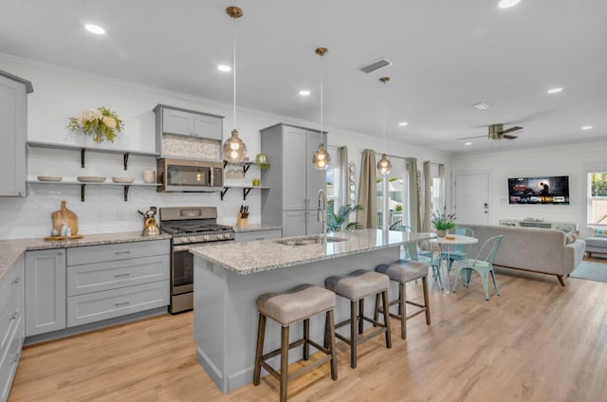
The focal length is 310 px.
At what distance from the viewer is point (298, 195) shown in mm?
4738

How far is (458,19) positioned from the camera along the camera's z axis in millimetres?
2408

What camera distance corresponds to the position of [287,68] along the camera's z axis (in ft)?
10.9

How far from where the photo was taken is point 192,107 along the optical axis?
425 cm

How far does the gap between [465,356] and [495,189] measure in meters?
7.35

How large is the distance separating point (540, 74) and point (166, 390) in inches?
184

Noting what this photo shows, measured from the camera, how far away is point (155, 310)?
3486 mm

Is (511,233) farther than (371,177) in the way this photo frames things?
No

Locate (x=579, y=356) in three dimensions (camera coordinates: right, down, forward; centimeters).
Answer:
(235, 132, 265)

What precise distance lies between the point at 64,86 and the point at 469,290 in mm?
5670

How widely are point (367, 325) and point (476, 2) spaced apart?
2.90 m

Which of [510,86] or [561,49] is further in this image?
[510,86]

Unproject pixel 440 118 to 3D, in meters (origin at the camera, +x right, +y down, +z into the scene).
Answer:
(2.36, -1.43, 5.35)

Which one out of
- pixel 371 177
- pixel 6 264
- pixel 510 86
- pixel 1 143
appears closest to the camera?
pixel 6 264

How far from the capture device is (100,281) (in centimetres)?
307

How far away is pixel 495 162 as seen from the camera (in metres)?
8.60

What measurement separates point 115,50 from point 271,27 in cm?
157

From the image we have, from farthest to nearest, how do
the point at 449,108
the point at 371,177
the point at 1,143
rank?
the point at 371,177 > the point at 449,108 > the point at 1,143

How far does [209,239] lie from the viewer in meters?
3.72

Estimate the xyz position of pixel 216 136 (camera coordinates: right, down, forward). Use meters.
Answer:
(-1.17, -0.87, 4.17)

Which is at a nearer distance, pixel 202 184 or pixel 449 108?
pixel 202 184

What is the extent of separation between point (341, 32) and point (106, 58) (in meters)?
2.32

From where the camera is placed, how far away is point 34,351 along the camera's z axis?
8.89 ft
